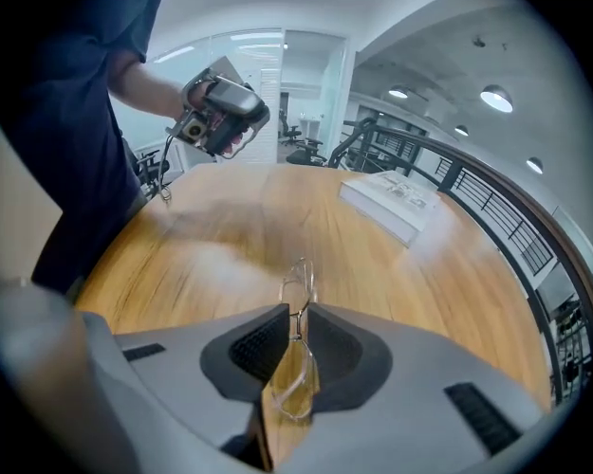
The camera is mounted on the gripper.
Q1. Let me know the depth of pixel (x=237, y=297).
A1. around 13.3 cm

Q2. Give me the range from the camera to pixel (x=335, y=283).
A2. around 15.3 cm

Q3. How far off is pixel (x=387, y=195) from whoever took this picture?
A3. around 24.4 cm

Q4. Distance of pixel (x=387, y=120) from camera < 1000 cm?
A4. yes

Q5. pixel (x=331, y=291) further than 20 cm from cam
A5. no

